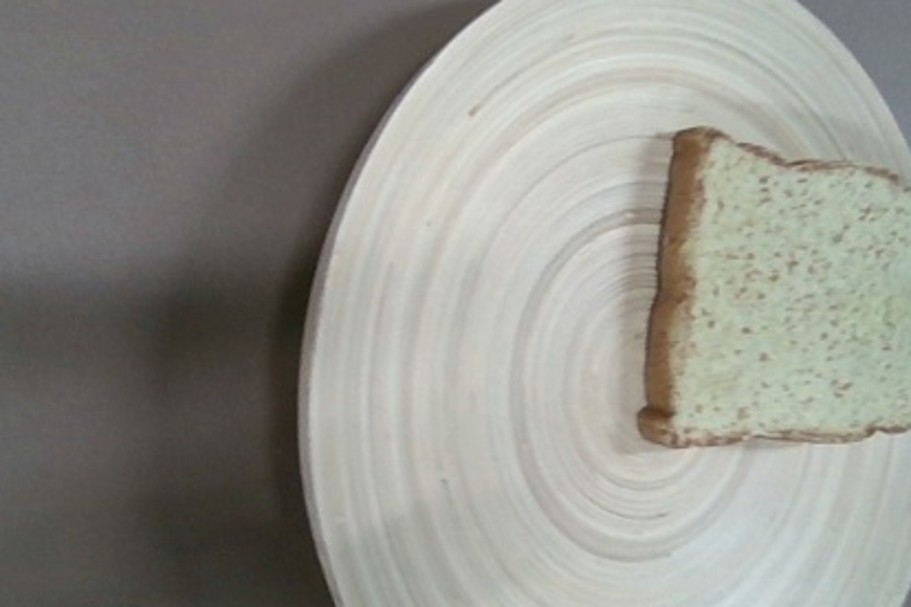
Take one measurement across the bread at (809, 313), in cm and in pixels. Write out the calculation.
Physical span ≈ 11.0 cm
Edge pixels: (793, 442), (829, 161)
Span in the image = √((829 - 793)² + (442 - 161)²) = 283 px
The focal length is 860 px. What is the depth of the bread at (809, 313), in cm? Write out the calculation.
Depth = focal length · physical span / span in the image = 860 · 11.0 / 283 = 33.4 cm
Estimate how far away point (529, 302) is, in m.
0.295
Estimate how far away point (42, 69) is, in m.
0.226
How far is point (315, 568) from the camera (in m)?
0.273
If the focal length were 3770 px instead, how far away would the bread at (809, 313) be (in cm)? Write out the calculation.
Depth = focal length · physical span / span in the image = 3770 · 11.0 / 283 = 146.5 cm
